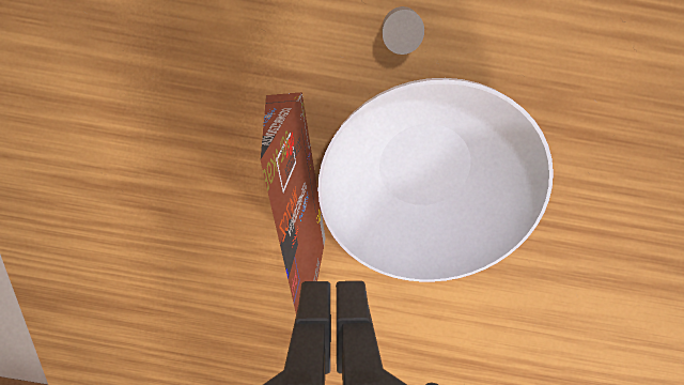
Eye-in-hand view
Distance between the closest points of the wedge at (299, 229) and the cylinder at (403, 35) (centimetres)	7
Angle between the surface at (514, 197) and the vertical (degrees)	42
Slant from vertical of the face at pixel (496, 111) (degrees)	43
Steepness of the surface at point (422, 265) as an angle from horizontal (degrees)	68
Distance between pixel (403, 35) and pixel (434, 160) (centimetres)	9
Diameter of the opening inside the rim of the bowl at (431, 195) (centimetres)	14
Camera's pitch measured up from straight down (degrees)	30
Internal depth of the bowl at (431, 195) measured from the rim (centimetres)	4
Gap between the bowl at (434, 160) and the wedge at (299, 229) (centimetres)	1
